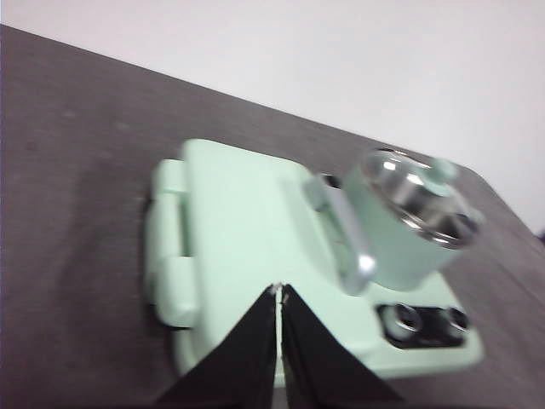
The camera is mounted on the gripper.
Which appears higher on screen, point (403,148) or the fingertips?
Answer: Point (403,148).
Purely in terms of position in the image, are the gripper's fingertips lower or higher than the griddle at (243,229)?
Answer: Lower.
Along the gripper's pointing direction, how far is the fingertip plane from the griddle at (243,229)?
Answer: About 0.213 m.
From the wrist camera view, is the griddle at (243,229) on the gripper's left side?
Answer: Yes.
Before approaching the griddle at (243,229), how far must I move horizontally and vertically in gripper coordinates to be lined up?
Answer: Left 0.033 m / down 0.072 m.
